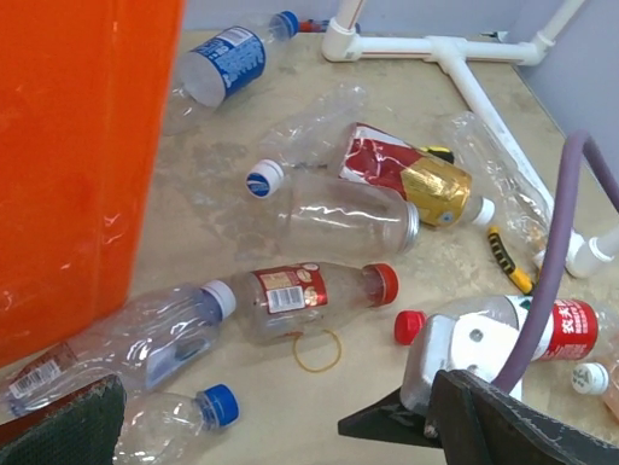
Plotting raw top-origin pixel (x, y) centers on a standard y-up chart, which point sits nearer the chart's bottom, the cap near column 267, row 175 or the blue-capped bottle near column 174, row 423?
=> The cap.
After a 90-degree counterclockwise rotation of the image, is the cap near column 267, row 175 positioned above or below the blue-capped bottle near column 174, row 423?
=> Above.
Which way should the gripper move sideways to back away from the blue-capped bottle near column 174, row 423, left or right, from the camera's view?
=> Right.
